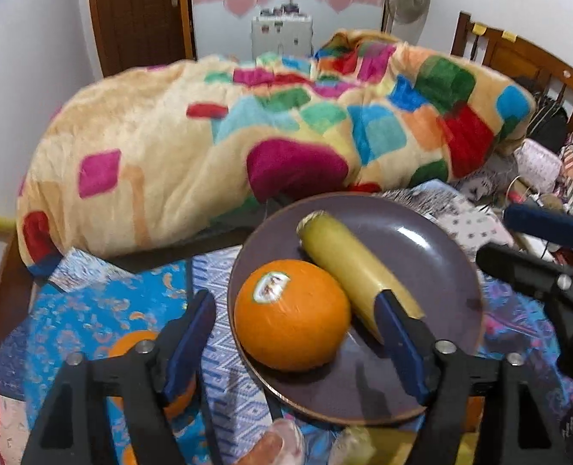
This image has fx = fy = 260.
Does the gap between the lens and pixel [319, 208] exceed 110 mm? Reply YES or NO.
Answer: YES
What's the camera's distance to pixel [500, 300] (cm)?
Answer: The distance from the camera to pixel [500, 300] is 17.5 cm.
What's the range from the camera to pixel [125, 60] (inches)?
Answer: Looking through the camera, pixel [125, 60] is about 66.2 in away.
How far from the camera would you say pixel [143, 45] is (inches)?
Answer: From where the picture was taken, pixel [143, 45] is about 64.4 in away.
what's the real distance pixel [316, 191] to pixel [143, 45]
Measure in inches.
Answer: In the real scene, pixel [316, 191] and pixel [143, 45] are separated by 95.2 in, point to point.
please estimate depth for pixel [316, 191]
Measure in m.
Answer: Pixel [316, 191] lies at roughly 0.382 m from the camera.
